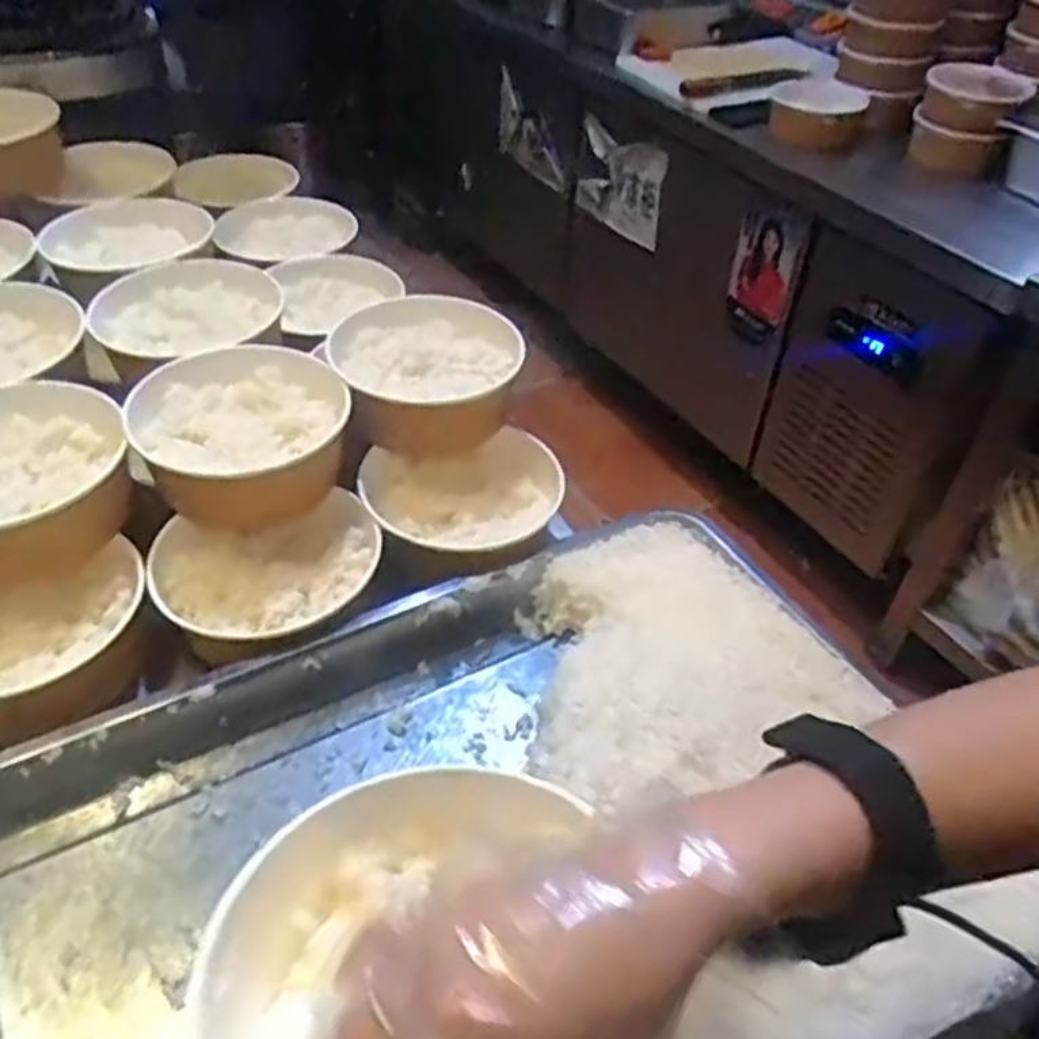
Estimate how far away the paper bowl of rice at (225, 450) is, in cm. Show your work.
Endpoints: (124, 418), (350, 418)
Real size ~ 17.5 cm
Size in the image = 350 - 124 = 226 px
Focal length ~ 860 px
Distance from the camera = focal length * real size / size in the image = 860 * 17.5 / 226 = 66.6 cm
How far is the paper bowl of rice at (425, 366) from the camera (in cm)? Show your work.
Endpoints: (325, 357), (525, 357)
Real size ~ 17.0 cm
Size in the image = 525 - 325 = 200 px
Distance from the camera = focal length * real size / size in the image = 860 * 17.0 / 200 = 73.1 cm
